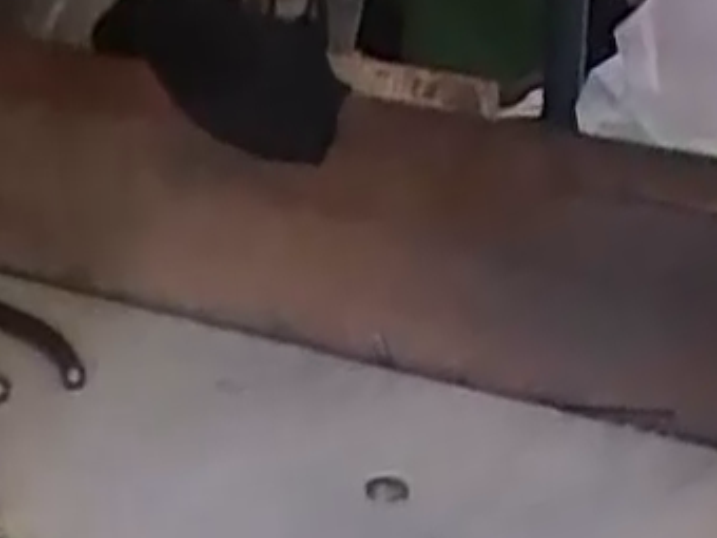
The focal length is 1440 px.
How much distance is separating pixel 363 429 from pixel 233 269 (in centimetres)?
12.0

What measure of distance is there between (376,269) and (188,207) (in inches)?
3.85

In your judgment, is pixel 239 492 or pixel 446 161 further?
pixel 446 161

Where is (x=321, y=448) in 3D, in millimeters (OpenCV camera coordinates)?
(-14, 69, 556)

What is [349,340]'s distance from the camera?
657mm

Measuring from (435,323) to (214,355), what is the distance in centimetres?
9.8

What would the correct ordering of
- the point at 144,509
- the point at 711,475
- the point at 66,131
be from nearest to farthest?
the point at 144,509 → the point at 711,475 → the point at 66,131

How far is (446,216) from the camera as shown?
0.63 m

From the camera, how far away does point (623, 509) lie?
54.7 centimetres

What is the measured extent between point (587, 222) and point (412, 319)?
88 mm

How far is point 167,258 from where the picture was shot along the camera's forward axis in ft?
2.25

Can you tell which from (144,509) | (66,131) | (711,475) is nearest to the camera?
(144,509)

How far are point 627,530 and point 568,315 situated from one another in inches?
4.60

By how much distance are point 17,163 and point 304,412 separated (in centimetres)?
20.8

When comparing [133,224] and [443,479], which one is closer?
[443,479]

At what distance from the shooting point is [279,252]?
0.65 meters

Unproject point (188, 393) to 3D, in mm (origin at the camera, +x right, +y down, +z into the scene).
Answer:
(-70, 51, 594)

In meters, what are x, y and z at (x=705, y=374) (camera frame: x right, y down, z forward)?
(0.147, 0.045, 0.609)

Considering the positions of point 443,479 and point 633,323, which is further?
point 633,323

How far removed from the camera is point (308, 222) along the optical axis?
636mm

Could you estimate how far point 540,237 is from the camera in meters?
0.62

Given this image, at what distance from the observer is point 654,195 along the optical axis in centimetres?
60.9

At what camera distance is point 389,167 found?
25.01 inches
